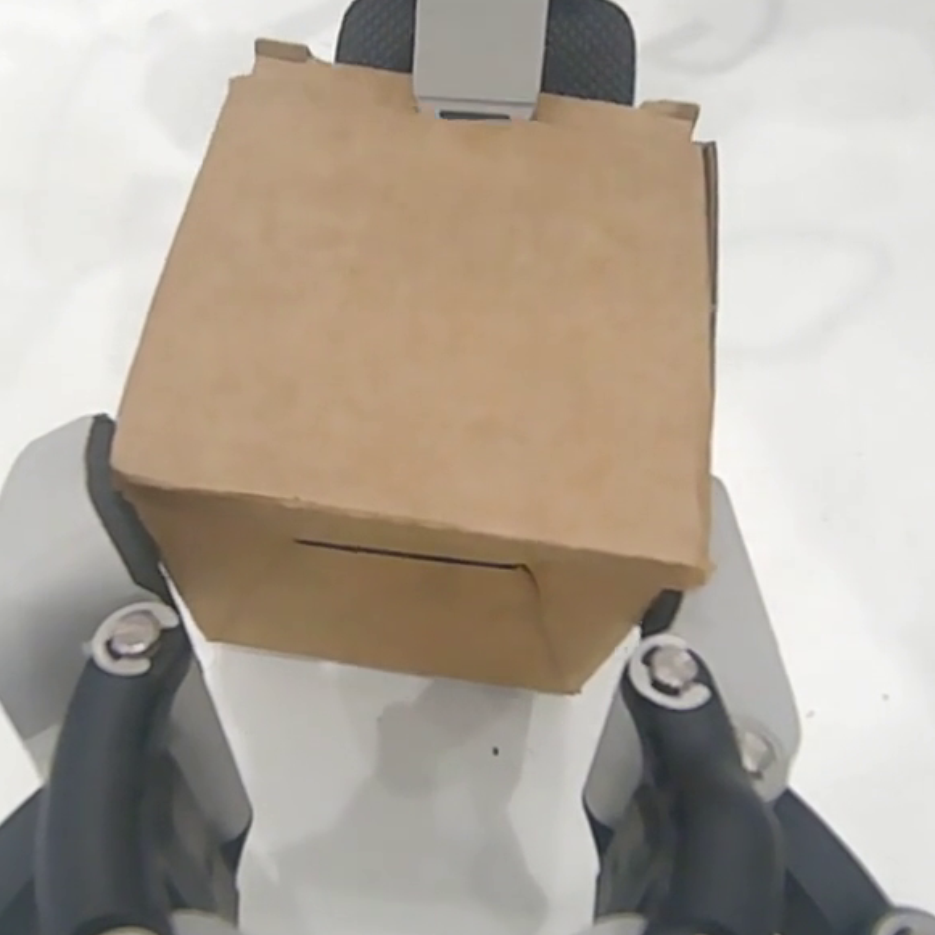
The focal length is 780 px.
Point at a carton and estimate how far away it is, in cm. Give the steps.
Position in the image: (430, 325)
Endpoints: (142, 336), (711, 411)
Size in pixels = sqrt((711 - 142)**2 + (411 - 336)**2) = 574 px
True size ~ 7.6 cm
Depth = focal length * true size / size in pixels = 780 * 7.6 / 574 = 10.3 cm
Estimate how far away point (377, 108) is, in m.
0.123
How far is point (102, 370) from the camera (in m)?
0.203
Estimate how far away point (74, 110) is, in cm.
24.4
